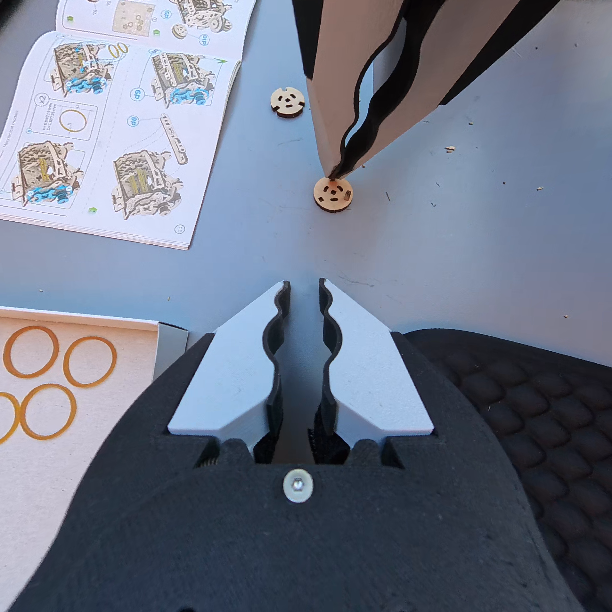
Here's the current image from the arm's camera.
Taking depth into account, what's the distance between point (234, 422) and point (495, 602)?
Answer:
55 mm
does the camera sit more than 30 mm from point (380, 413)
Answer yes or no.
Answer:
yes
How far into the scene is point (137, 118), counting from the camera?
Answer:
178 mm
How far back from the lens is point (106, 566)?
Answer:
41 mm
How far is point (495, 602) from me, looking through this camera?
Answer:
37 mm
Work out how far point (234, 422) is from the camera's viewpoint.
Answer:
65 mm
